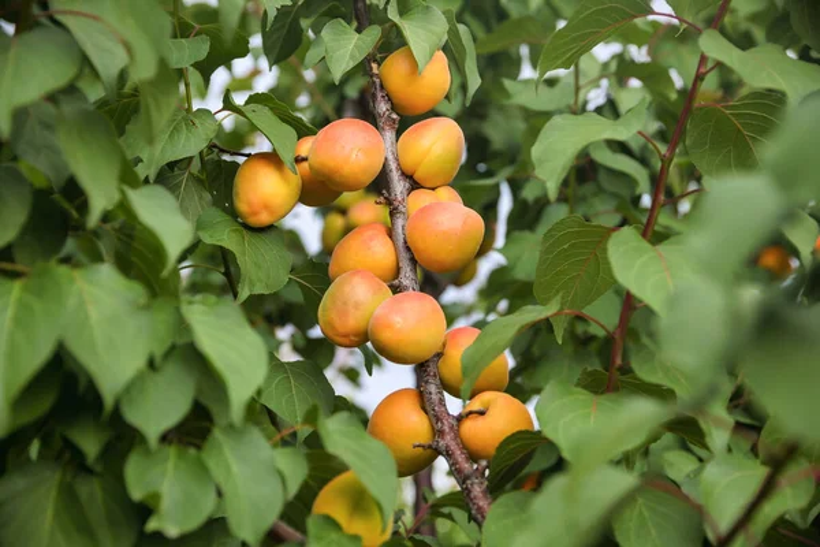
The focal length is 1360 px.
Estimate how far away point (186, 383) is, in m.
0.666
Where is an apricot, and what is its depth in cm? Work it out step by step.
Position in the image: (403, 430)
Edge pixels: (391, 393), (417, 472)
Size in the image = √((417 − 391)² + (472 − 393)²) = 83 px
True size ≈ 5.1 cm
Distance = focal length × true size ÷ size in the image = 1360 × 5.1 ÷ 83 = 83.6 cm
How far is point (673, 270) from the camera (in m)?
0.716
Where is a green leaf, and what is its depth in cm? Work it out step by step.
Position in the image: (108, 328)
Edge pixels: (99, 264), (112, 406)
Size in the image = √((112 − 99)² + (406 − 264)²) = 143 px
True size ≈ 6.6 cm
Distance = focal length × true size ÷ size in the image = 1360 × 6.6 ÷ 143 = 62.8 cm
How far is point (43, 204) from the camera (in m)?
0.698
